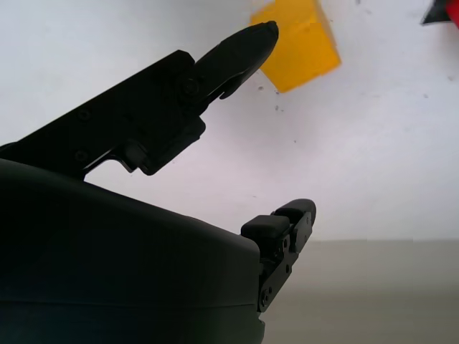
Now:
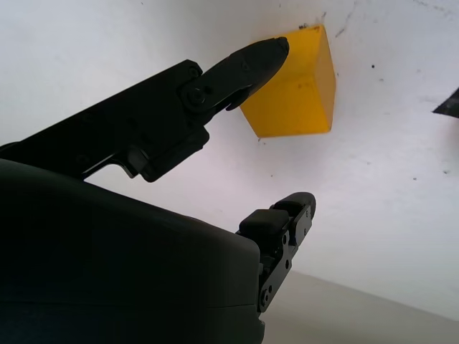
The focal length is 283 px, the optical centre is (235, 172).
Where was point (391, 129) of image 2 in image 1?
[390, 54]
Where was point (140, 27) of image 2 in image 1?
[154, 34]
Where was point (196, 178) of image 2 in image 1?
[225, 168]
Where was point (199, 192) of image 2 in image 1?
[231, 182]
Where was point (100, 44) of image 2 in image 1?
[122, 62]
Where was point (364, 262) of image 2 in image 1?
[401, 204]
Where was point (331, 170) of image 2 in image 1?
[347, 115]
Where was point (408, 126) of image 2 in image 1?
[403, 46]
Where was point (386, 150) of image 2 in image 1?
[390, 77]
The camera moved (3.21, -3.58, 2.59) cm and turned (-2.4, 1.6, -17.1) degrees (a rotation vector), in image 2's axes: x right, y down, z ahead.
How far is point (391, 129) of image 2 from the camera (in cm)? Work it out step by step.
Same point in image 1: (390, 54)
Lens distortion: small
Without the rotation = (390, 54) rotated by (2.4, -1.6, 17.1) degrees = (412, 92)
Parallax in y = 92 - 129 = -37 px
Pixels from centre = 92 - 172 = -80 px
Depth = (focal length * move down - pixels from centre * move ahead) / parallax = (283 * (-3.58) - (-80) * 2.59) / (-37) = (-1013.14 - (-207.2)) / (-37) = -805.94 / (-37) = 21.8 cm
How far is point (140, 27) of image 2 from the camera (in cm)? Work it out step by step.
Same point in image 1: (154, 34)
Lens distortion: small
Without the rotation = (154, 34) rotated by (2.4, -1.6, 17.1) degrees = (191, -1)
Parallax in x = 191 - 140 = 51 px
Pixels from centre = 191 - 235 = -44 px
Depth = (focal length * move right - pixels from centre * move ahead) / parallax = (283 * 3.21 - (-44) * 2.59) / 51 = (908.43 - (-113.96)) / 51 = 1022.39 / 51 = 20.0 cm
